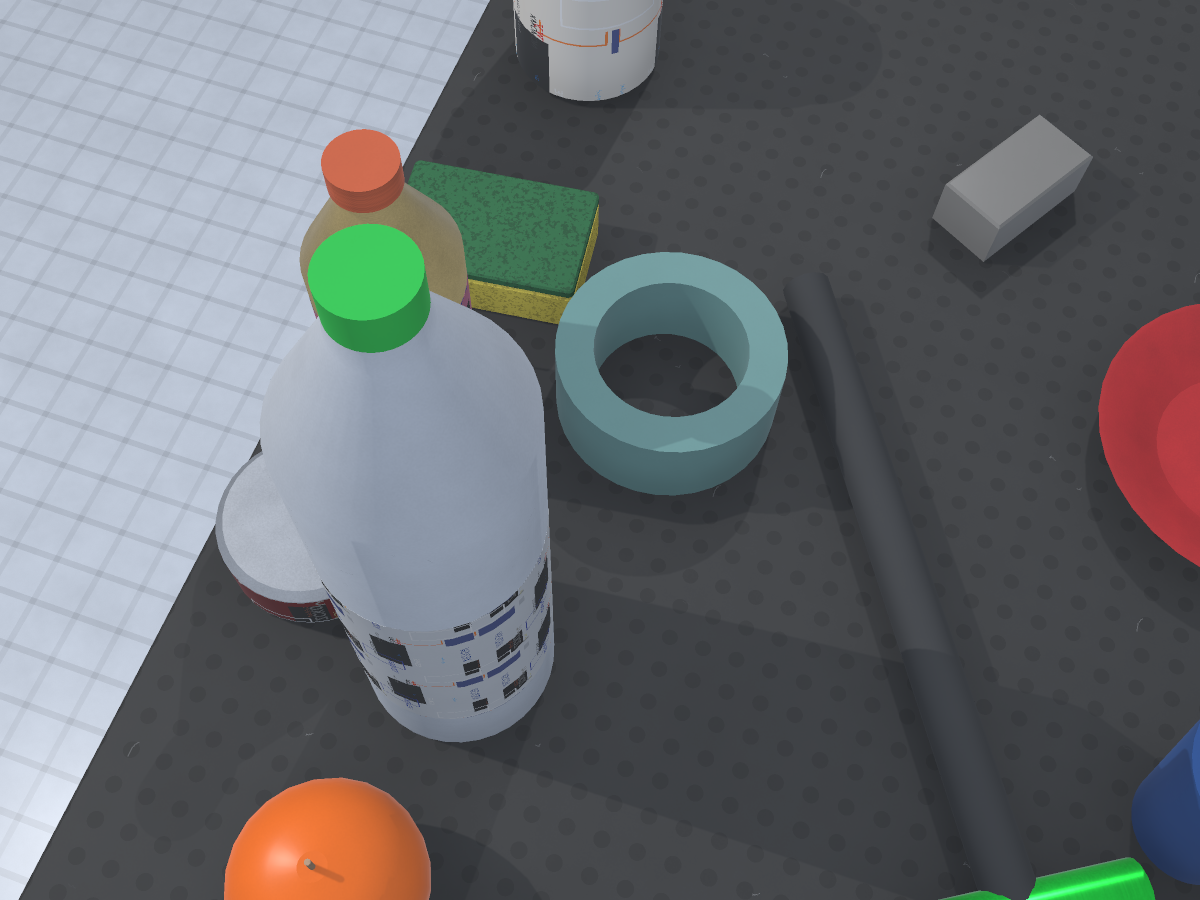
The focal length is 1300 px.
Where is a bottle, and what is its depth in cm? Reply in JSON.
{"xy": [418, 487], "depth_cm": 37.5}
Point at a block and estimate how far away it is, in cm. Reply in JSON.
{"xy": [1011, 187], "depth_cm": 70.1}
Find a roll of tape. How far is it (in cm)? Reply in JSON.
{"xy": [680, 310], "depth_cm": 67.2}
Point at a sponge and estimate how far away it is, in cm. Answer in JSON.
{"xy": [516, 237], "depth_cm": 67.9}
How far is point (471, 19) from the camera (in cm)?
176.7
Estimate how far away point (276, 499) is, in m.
0.608
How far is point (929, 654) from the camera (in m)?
0.590
